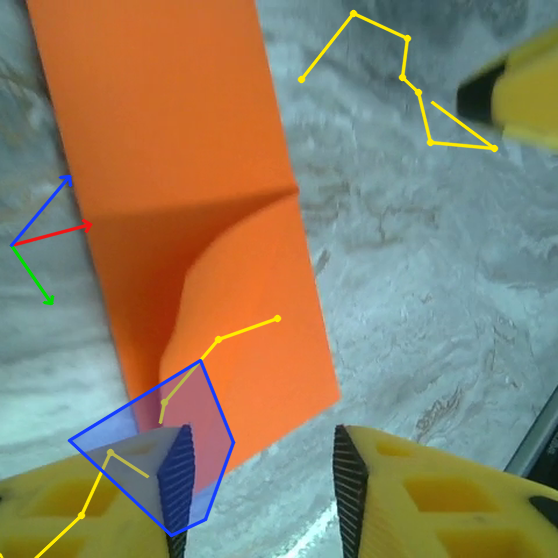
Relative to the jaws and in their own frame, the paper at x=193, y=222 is 0.025 meters to the left, 0.019 meters up and 0.088 meters forward.
